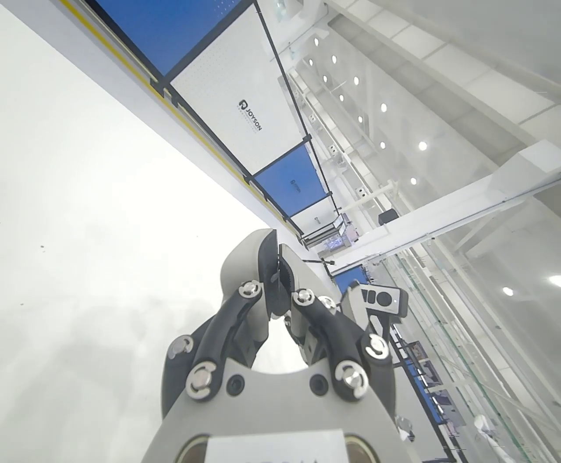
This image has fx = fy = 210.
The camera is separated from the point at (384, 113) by 157.0 in.
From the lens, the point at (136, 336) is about 7.9 in away.
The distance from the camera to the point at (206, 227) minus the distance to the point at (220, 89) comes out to -56.6 in.
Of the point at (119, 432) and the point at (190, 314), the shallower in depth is the point at (119, 432).
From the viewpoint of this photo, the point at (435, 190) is 139.4 in away.
